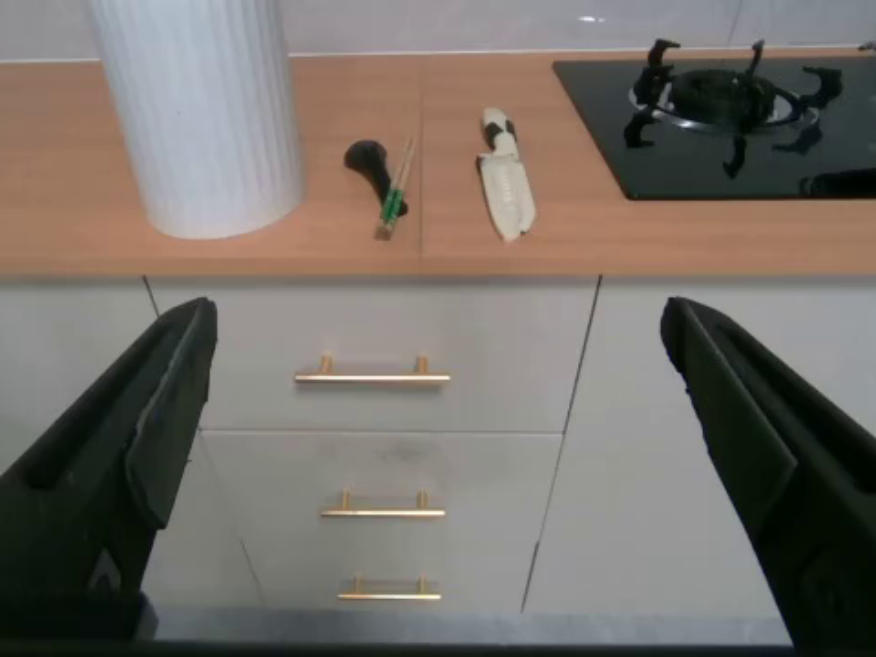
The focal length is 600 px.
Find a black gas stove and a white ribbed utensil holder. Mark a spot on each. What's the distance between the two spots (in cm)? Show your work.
Black gas stove: pixel (767, 119), depth ≈ 64.6 cm
White ribbed utensil holder: pixel (203, 110), depth ≈ 43.3 cm
Offset across the image ≈ 54.9 cm
Depth offset = 64.6 - 43.3 = 21.3 cm
Distance = √(offset across the image² + depth offset²) = √(54.9² + 21.3²) = 58.9 cm
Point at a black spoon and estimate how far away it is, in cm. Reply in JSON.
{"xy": [365, 161], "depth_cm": 57.1}
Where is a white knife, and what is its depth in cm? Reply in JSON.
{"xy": [508, 172], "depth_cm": 55.7}
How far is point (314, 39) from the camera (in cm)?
89.5
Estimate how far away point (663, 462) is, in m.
0.652
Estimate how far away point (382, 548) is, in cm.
81.8
